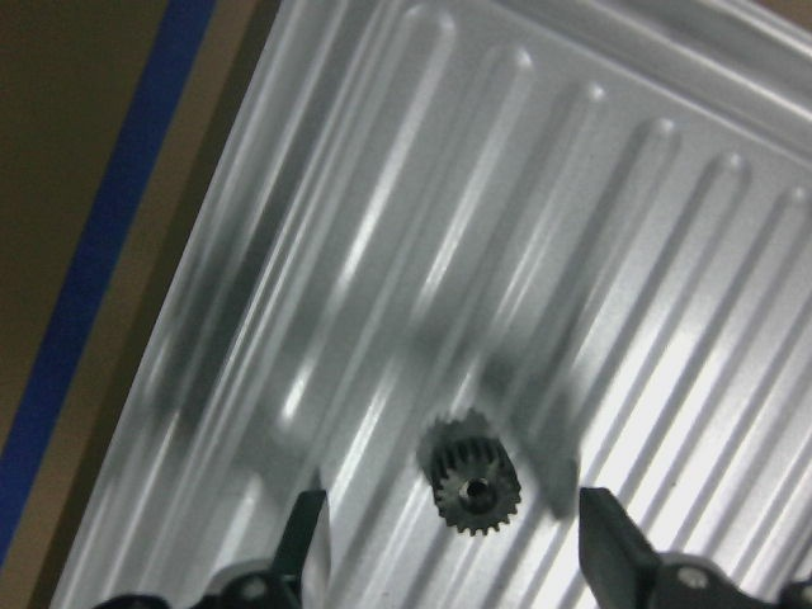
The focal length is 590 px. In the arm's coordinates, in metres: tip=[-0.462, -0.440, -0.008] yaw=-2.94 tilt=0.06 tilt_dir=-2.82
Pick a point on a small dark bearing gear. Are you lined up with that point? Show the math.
Small dark bearing gear: at (472, 485)
Spot straight below the gripper: (452, 516)
Error right in the image ~ 0.005 m
Error up in the image ~ 0.012 m
Image right, in the arm's axes = (cos(yaw), sin(yaw)) = (cos(-2.94), sin(-2.94)) = (-0.980, -0.200)
Image up, in the arm's axes = (-sin(yaw), cos(yaw)) = (0.200, -0.980)
Move = error right * image right + error up * image up = 0.005 * (-0.980, -0.200) + 0.012 * (0.200, -0.980) = (-0.002, -0.013) m
New position = tip + move = (-0.462, -0.440) + (-0.002, -0.013) = (-0.464, -0.453) m
Length of the move = sqrt((-0.002)**2 + (-0.013)**2) = 0.013 m
Lined up (within 0.02 m)? 0.013 < 0.02, so yes
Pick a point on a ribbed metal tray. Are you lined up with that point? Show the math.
Ribbed metal tray: at (533, 229)
Spot straight below the gripper: (452, 516)
Error right in the image ~ 0.021 m
Error up in the image ~ 0.077 m
Image right, in the arm's axes = (cos(yaw), sin(yaw)) = (cos(-2.94), sin(-2.94)) = (-0.980, -0.200)
Image up, in the arm's axes = (-sin(yaw), cos(yaw)) = (0.200, -0.980)
Move = error right * image right + error up * image up = 0.021 * (-0.980, -0.200) + 0.077 * (0.200, -0.980) = (-0.005, -0.080) m
New position = tip + move = (-0.462, -0.440) + (-0.005, -0.080) = (-0.467, -0.520) m
Length of the move = sqrt((-0.005)**2 + (-0.080)**2) = 0.080 m
Lined up (within 0.02 m)? 0.080 >= 0.02, so no
